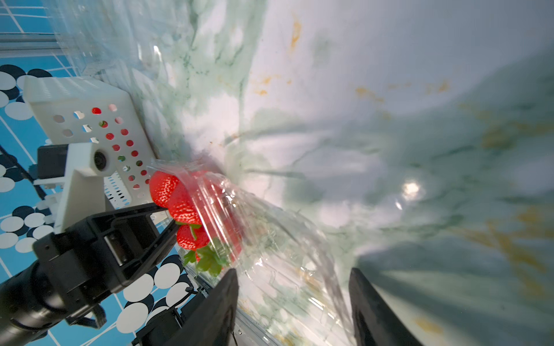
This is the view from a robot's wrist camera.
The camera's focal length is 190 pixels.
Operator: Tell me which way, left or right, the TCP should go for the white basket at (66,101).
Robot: Left.
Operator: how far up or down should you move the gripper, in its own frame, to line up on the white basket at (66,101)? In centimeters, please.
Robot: 5.9cm up.
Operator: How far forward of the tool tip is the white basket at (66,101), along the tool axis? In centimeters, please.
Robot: 13.1cm.
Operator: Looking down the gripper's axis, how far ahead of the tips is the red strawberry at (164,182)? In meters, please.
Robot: 0.071m.
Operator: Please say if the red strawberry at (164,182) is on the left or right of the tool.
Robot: Left.
